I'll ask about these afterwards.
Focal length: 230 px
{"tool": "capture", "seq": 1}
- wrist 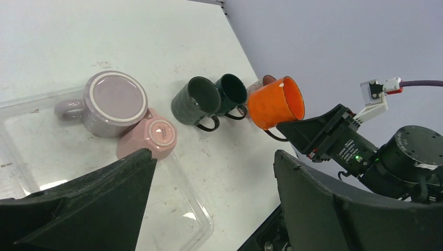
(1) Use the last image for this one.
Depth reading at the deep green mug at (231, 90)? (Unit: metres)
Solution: Relative to the camera, the deep green mug at (231, 90) sits at a depth of 0.619 m.
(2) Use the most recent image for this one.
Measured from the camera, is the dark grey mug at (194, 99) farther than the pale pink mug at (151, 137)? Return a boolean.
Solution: True
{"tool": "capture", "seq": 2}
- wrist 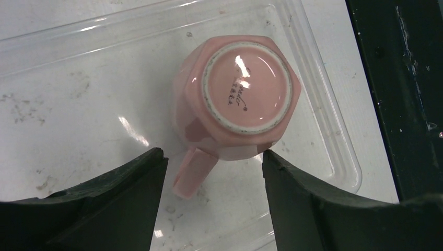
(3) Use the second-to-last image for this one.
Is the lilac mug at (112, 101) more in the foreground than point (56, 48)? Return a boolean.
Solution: True
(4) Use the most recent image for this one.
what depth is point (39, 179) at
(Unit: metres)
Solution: The distance from the camera to point (39, 179) is 0.190 m.
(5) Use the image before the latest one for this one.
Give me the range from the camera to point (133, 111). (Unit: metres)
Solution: In camera coordinates, point (133, 111) has a depth of 0.382 m.
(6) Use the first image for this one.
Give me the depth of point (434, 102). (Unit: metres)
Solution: Relative to the camera, point (434, 102) sits at a depth of 0.570 m.
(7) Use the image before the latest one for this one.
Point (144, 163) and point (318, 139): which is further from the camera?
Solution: Of point (144, 163) and point (318, 139), the one with the larger depth is point (318, 139).
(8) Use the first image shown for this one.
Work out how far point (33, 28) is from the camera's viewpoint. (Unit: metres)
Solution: From the look of it, point (33, 28) is 0.410 m from the camera.
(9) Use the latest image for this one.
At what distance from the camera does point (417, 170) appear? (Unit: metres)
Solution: Point (417, 170) appears at a camera distance of 0.277 m.
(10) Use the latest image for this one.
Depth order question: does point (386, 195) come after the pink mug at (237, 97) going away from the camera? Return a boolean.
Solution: True
